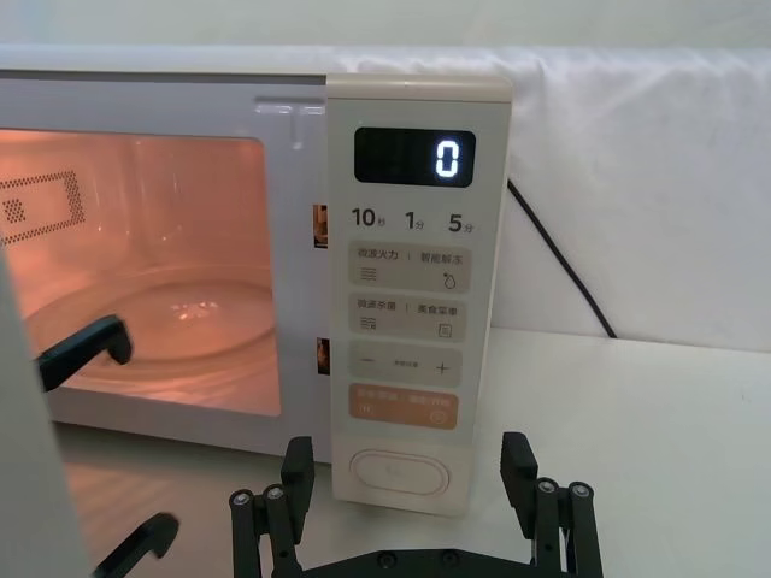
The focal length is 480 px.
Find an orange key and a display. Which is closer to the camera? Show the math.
Orange key: pixel (405, 406), depth ≈ 25.0 cm
Display: pixel (416, 157), depth ≈ 20.2 cm
Depths: 20.2 < 25.0
Answer: display
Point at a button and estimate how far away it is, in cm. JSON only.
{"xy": [393, 471], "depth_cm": 26.9}
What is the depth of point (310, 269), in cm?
25.7
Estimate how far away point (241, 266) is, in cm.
54.8
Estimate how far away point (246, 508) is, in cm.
14.4
